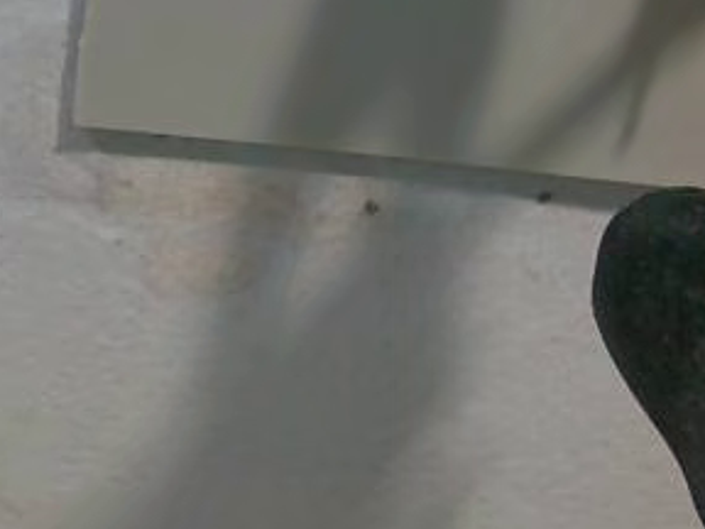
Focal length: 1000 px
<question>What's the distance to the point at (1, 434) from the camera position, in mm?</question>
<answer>about 331 mm</answer>
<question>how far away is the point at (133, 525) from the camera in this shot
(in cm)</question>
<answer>about 35.8 cm</answer>
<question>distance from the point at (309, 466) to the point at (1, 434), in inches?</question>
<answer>about 4.2 in</answer>
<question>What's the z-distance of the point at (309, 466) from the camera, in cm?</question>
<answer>about 35.6 cm</answer>
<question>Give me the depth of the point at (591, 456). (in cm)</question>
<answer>about 37.1 cm</answer>
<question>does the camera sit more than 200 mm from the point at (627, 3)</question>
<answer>yes</answer>
